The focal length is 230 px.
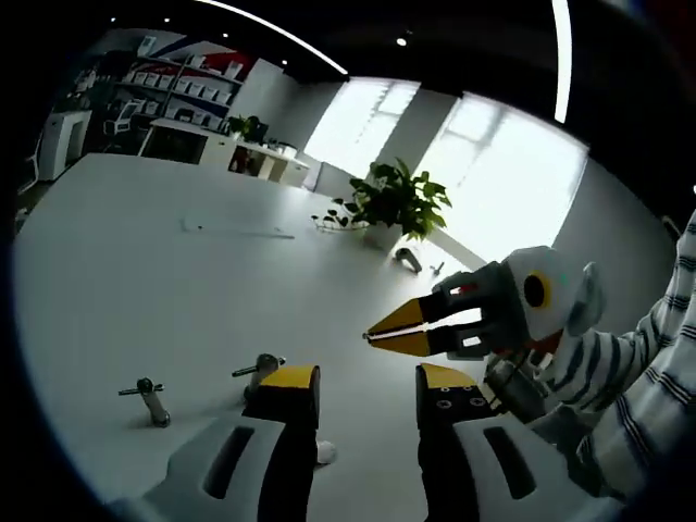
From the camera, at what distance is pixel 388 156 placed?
2.703 m

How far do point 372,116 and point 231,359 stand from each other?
3.661 metres

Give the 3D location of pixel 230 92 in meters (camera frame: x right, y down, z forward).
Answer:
(-2.621, -3.362, 2.941)

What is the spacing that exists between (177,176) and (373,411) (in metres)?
0.818

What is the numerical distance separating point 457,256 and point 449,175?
923 millimetres

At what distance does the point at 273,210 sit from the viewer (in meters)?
0.679

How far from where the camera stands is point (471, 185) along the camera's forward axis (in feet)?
7.313

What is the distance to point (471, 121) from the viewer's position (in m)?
2.144

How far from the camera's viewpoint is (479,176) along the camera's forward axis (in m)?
2.173

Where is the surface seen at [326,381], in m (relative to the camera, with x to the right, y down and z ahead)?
(-0.046, 0.142, 0.255)

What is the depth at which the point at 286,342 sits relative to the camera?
277 millimetres

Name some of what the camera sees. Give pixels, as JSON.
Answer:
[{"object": "finished pins", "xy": [259, 373]}]

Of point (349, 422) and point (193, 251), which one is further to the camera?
point (193, 251)

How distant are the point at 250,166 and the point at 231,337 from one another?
371.3 centimetres

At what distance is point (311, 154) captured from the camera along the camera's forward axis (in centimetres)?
366.5

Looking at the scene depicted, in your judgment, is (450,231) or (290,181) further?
(290,181)

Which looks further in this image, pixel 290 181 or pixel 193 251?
pixel 290 181

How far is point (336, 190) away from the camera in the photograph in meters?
1.704
